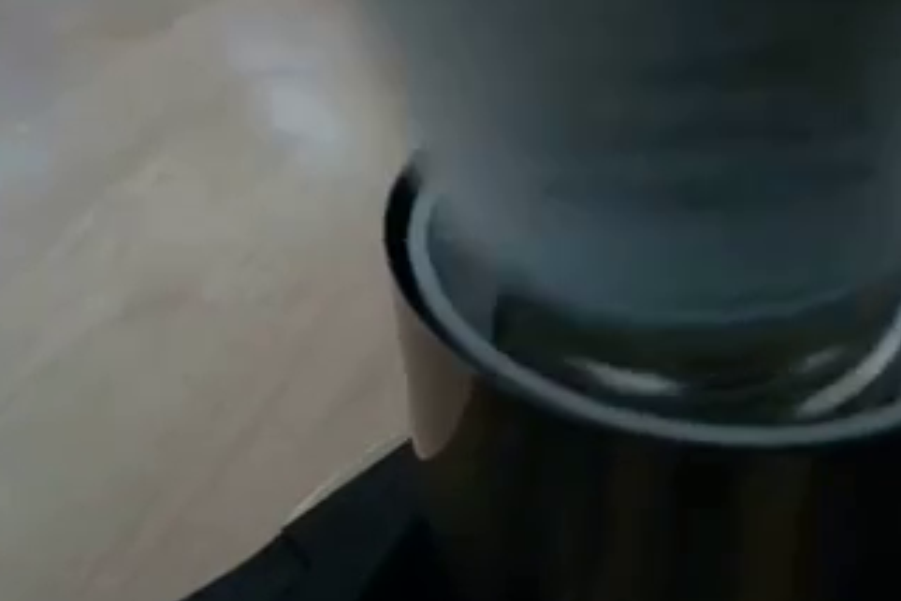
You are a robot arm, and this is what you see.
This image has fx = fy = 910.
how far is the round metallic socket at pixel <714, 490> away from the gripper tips Around 2.1 in to the round metallic socket at pixel <714, 490>.
